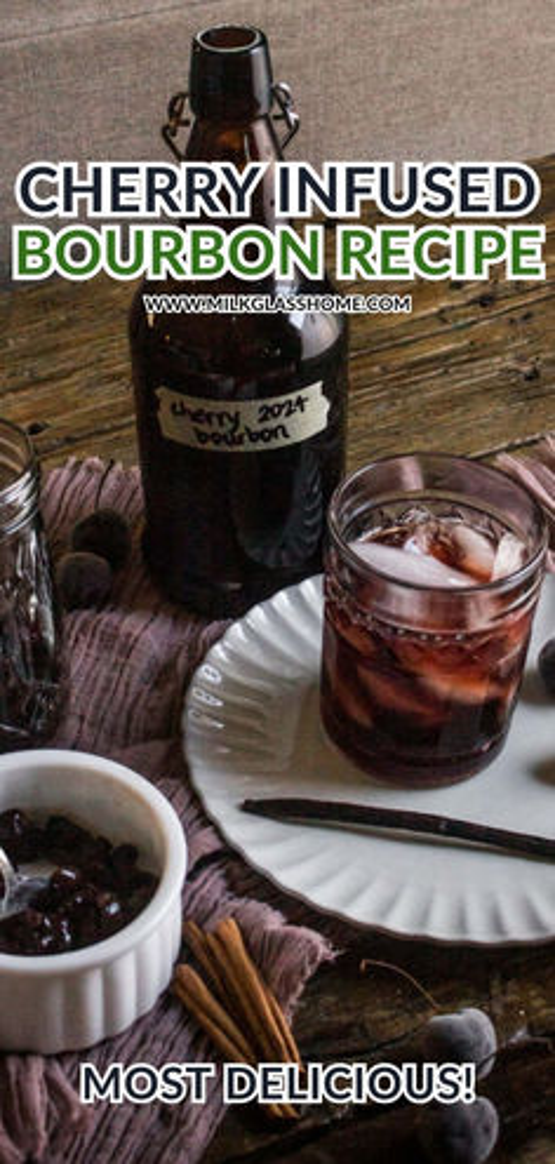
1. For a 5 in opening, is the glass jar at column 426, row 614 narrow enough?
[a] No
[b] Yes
[b]
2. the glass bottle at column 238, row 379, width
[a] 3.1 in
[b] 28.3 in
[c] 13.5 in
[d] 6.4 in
[a]
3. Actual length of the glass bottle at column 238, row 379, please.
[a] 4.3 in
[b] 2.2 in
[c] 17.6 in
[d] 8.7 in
[d]
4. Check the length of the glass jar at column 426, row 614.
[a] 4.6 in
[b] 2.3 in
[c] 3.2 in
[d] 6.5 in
[a]
